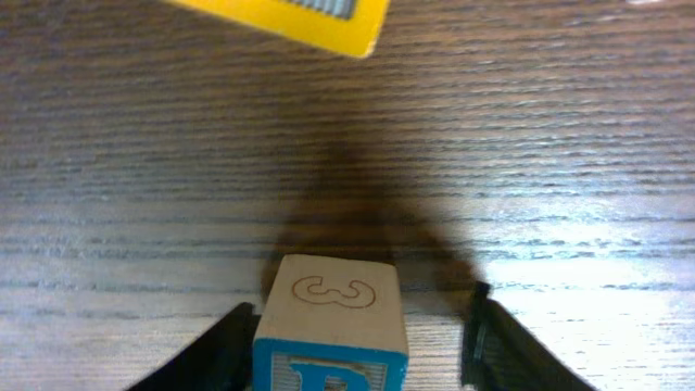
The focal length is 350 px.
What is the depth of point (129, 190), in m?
0.09
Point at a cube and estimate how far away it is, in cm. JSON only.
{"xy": [329, 341], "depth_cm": 6.7}
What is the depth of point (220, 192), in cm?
8.8
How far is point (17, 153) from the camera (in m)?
0.09
